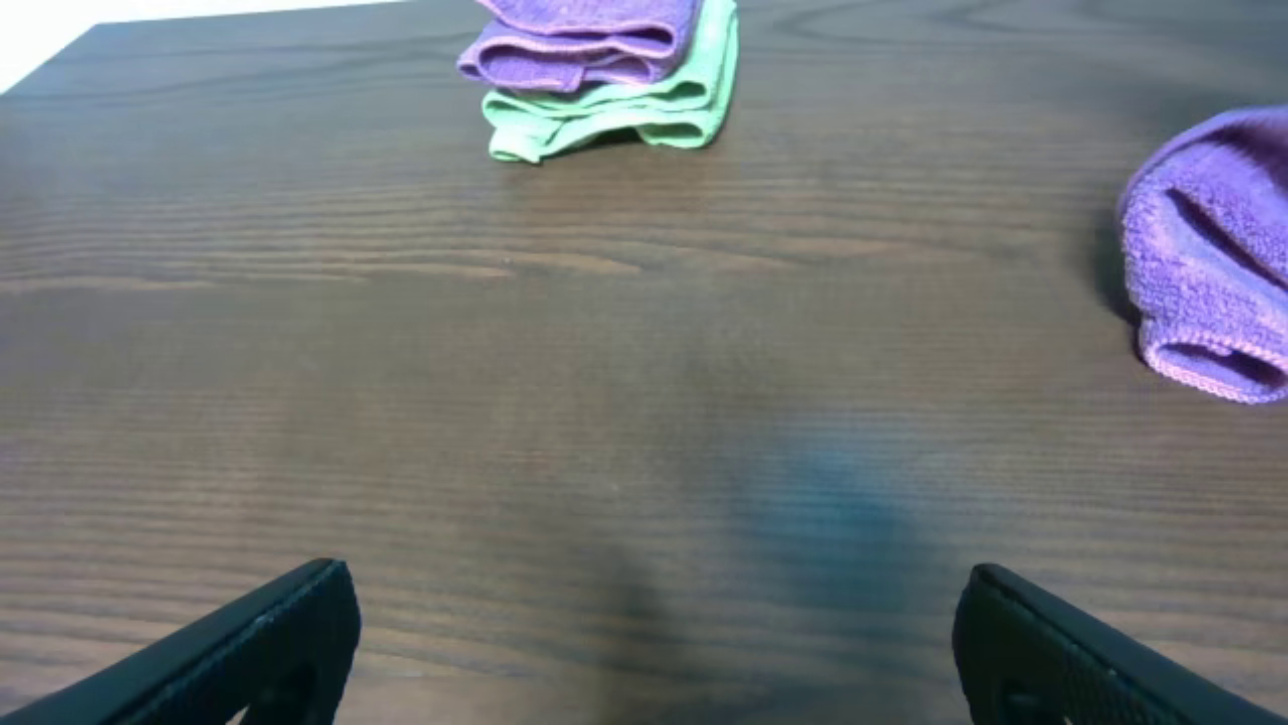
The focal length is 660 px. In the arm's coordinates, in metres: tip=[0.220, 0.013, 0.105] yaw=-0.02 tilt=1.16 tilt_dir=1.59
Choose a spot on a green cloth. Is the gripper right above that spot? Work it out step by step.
Green cloth: at (673, 109)
Where the gripper would land: below the picture
Gap right in the picture ~ 0.005 m
Gap up in the picture ~ 0.304 m
Picture right, in the arm's axes = (cos(yaw), sin(yaw)) = (cos(-0.02), sin(-0.02)) = (1.000, -0.020)
Picture up, in the arm's axes = (-sin(yaw), cos(yaw)) = (0.020, 1.000)
Move = gap right * picture right + gap up * picture up = 0.005 * (1.000, -0.020) + 0.304 * (0.020, 1.000) = (0.011, 0.304) m
New position = tip + move = (0.220, 0.013) + (0.011, 0.304) = (0.231, 0.317) m
Distance to move = sqrt(0.011**2 + 0.304**2) = 0.304 m
Lined up (within 0.02 m)? 0.304 >= 0.02, so no
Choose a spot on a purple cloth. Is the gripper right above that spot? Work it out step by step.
Purple cloth: at (1204, 198)
Where the gripper would land: below the picture
Gap right in the picture ~ 0.201 m
Gap up in the picture ~ 0.168 m
Picture right, in the arm's axes = (cos(yaw), sin(yaw)) = (cos(-0.02), sin(-0.02)) = (1.000, -0.020)
Picture up, in the arm's axes = (-sin(yaw), cos(yaw)) = (0.020, 1.000)
Move = gap right * picture right + gap up * picture up = 0.201 * (1.000, -0.020) + 0.168 * (0.020, 1.000) = (0.204, 0.164) m
New position = tip + move = (0.220, 0.013) + (0.204, 0.164) = (0.424, 0.177) m
Distance to move = sqrt(0.204**2 + 0.164**2) = 0.262 m
Lined up (within 0.02 m)? 0.262 >= 0.02, so no
